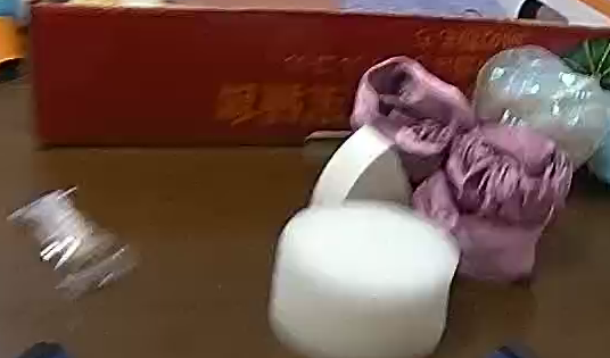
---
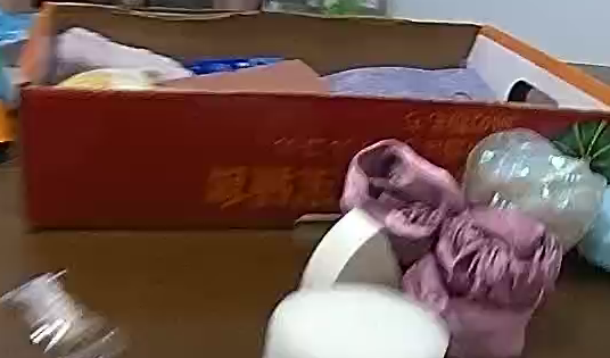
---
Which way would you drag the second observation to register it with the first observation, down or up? up
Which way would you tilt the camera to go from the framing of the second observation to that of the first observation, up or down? down
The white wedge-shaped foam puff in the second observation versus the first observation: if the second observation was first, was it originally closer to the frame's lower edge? yes
